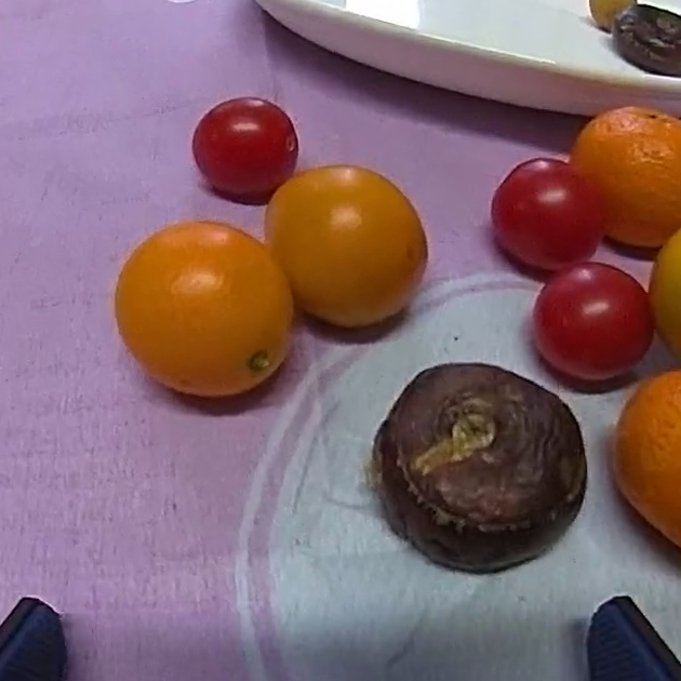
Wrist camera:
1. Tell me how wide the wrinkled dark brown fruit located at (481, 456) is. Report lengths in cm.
roughly 4.0cm
